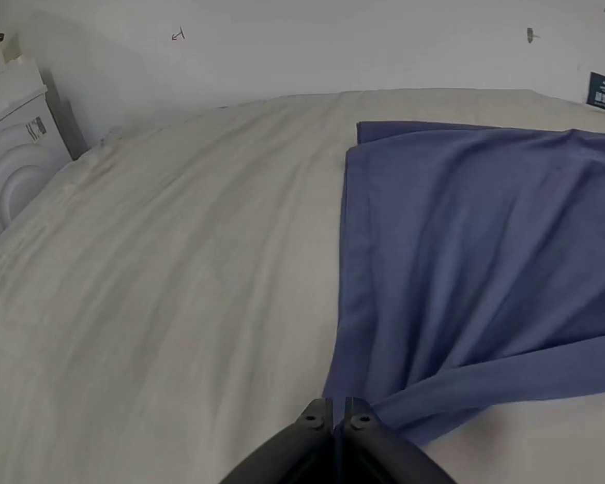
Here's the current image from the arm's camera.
Are the camera and the spot at pixel (329, 335) separated by more than 0.1 m?
Yes.

What's the spatial distance between the spot at pixel (496, 318) and the spot at pixel (396, 158)?
0.193 m.

Can you tell how far the spot at pixel (357, 80) is from the camera?
0.713 m.

Judging from the image, how far is the spot at pixel (357, 80) from the spot at pixel (336, 283)?
0.711 m.

I need the actual distance from the spot at pixel (246, 430) to the spot at pixel (329, 335), not the on-screen one.
0.070 m.

Less than 0.1 m between the lens and the spot at pixel (336, 283)?
No.

